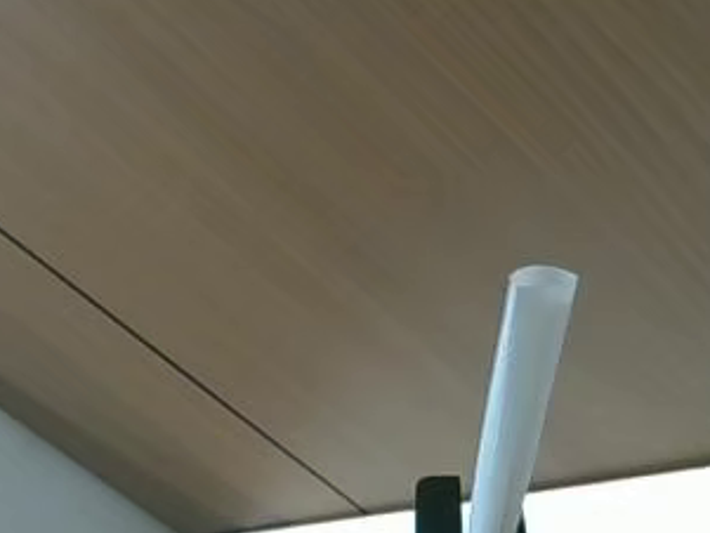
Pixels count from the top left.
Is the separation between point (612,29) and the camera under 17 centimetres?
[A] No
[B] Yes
[A] No
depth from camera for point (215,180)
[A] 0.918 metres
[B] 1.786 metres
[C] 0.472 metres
[C] 0.472 metres
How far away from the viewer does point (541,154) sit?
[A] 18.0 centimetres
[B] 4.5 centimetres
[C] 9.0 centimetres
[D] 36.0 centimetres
[D] 36.0 centimetres
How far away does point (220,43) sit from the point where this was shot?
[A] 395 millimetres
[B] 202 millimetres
[A] 395 millimetres
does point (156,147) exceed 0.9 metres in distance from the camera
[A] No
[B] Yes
[A] No
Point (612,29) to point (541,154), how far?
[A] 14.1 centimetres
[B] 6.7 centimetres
[B] 6.7 centimetres
